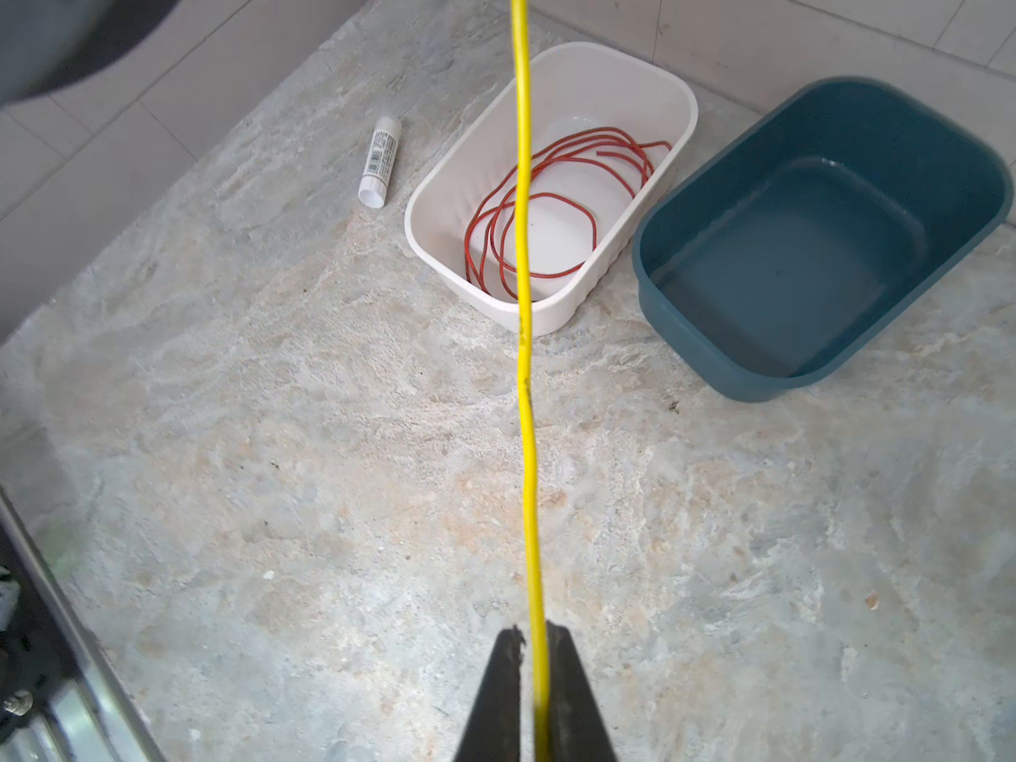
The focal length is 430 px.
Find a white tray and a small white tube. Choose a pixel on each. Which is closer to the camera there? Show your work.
White tray: at (672, 86), depth: about 35.8 cm
Small white tube: at (380, 160), depth: about 43.1 cm
Comparison: 35.8 < 43.1
Closer: white tray
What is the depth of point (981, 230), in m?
0.283
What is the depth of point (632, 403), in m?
0.345
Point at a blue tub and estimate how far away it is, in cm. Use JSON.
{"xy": [996, 190], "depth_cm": 29.3}
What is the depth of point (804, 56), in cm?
38.2
